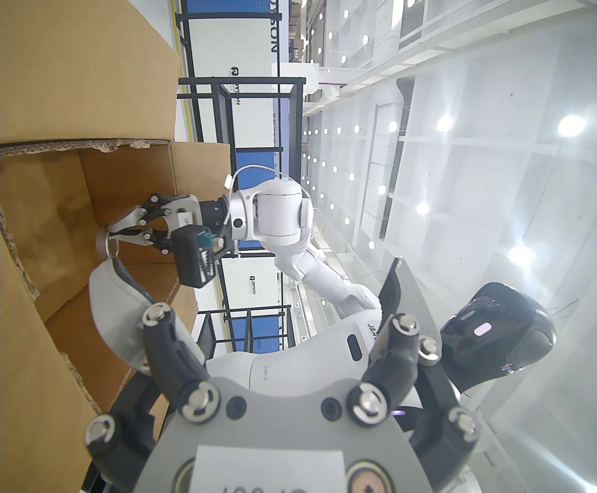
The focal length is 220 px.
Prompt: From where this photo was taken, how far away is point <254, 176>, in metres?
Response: 3.061

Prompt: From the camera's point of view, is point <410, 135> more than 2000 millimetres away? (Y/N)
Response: Y

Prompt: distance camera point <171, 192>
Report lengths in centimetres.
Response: 38.4

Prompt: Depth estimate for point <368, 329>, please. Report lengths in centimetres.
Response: 52.2

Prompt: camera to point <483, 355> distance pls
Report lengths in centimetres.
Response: 46.4

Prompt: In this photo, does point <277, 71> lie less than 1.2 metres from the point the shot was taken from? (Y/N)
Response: N

